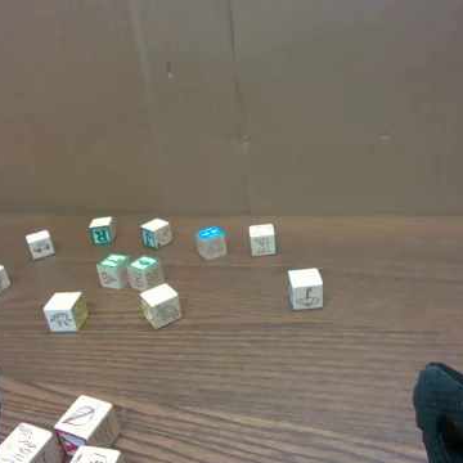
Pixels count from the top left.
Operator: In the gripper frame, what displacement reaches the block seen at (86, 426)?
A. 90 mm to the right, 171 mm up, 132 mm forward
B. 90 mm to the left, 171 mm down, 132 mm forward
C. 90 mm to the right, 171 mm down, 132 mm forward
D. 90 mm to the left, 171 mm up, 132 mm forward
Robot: B. 90 mm to the left, 171 mm down, 132 mm forward
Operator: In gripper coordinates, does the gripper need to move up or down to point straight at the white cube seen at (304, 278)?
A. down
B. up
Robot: A. down
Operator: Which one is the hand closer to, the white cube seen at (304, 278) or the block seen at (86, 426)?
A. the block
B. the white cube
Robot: A. the block
